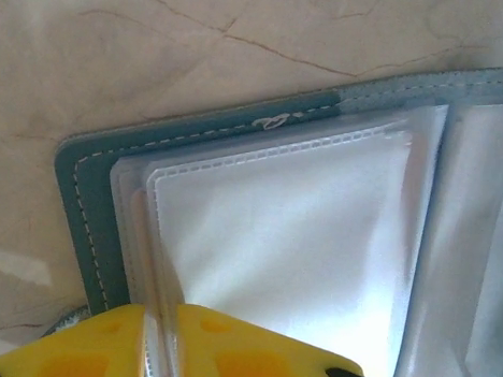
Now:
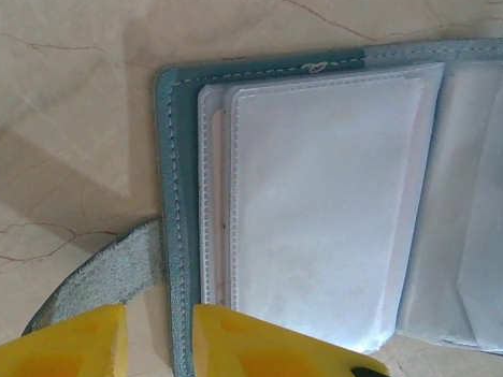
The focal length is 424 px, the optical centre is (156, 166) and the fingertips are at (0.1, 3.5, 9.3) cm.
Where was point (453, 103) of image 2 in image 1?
[460, 154]
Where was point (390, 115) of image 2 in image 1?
[368, 180]
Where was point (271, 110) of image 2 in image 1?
[206, 191]
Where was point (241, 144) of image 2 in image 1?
[166, 231]
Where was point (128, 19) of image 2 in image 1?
[9, 82]
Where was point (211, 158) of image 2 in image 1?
[135, 245]
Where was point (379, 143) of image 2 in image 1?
[356, 212]
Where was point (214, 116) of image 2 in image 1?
[132, 197]
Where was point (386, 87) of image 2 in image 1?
[359, 148]
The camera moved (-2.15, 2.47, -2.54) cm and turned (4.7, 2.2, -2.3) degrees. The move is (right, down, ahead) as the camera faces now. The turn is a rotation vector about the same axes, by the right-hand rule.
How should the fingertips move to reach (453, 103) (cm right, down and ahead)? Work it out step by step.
In image 1: (460, 154)
Lens distortion: small
With the camera's turn undone = (460, 154) rotated by (-4.7, -2.2, 2.3) degrees = (436, 200)
Disparity in y = 200 - 103 = 97 px
Pixels from centre = 200 - 166 = 34 px
Depth = (focal length * move down - pixels from centre * move ahead) / disparity = (424 * 2.47 - 34 * (-2.54)) / 97 = (1047.28 - (-86.36)) / 97 = 1133.64 / 97 = 11.7 cm
Right of the camera = (x - centre x) * depth / focal length = (453 - 156) * 11.7 / 424 = 8.2 cm
Down from the camera = (y - centre y) * depth / focal length = (103 - 166) * 11.7 / 424 = -1.7 cm
From the fingertips = (right, down, depth) - fingertips = (8.2, -1.7, 11.7) - (0.1, 3.5, 9.3) = (8.1, -5.2, 2.4) cm
If I closed now, would that point be between the fingertips? no
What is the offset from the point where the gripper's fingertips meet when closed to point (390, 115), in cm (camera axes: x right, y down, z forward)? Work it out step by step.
In image 1: (368, 180)
Lens distortion: small
With the camera's turn undone = (368, 180) rotated by (-4.7, -2.2, 2.3) degrees = (348, 223)
Disparity in y = 223 - 115 = 108 px
Pixels from centre = 223 - 166 = 57 px
Depth = (focal length * move down - pixels from centre * move ahead) / disparity = (424 * 2.47 - 57 * (-2.54)) / 108 = (1047.28 - (-144.78)) / 108 = 1192.06 / 108 = 11.0 cm
Right of the camera = (x - centre x) * depth / focal length = (390 - 156) * 11.0 / 424 = 6.1 cm
Down from the camera = (y - centre y) * depth / focal length = (115 - 166) * 11.0 / 424 = -1.3 cm
From the fingertips = (right, down, depth) - fingertips = (6.1, -1.3, 11.0) - (0.1, 3.5, 9.3) = (6.0, -4.8, 1.7) cm
If I closed now, would that point be between the fingertips? no
